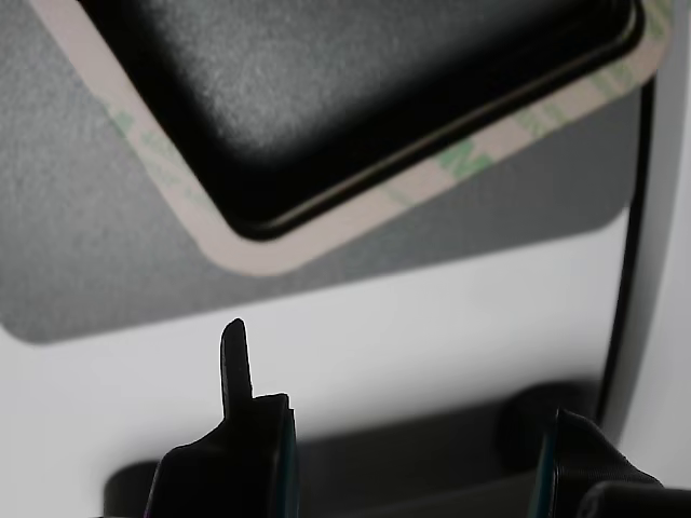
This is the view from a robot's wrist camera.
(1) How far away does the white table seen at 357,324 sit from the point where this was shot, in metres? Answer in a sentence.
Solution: The depth of the white table seen at 357,324 is 0.288m.
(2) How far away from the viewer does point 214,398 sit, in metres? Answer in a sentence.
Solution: Seen from the camera, point 214,398 lies at a depth of 0.296m.
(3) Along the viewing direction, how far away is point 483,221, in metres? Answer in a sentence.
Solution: Point 483,221 lies at roughly 0.268m from the camera.
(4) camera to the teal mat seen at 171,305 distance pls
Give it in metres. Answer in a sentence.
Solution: I can't spot any teal mat.
